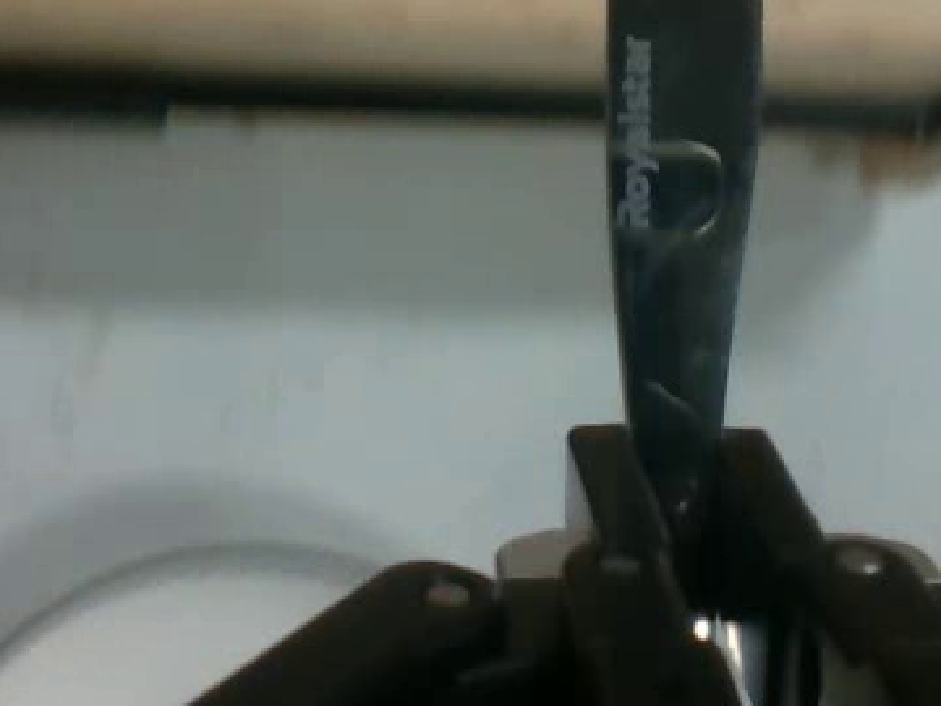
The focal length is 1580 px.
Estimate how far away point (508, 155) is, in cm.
43.4
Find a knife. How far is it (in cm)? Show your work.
Pixel: (683, 48)
Edges: (610, 66), (761, 66)
Size in the image = 761 - 610 = 151 px
True size ~ 1.6 cm
Depth = focal length * true size / size in the image = 1580 * 1.6 / 151 = 16.7 cm
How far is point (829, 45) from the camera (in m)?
0.336
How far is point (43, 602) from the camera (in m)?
0.404
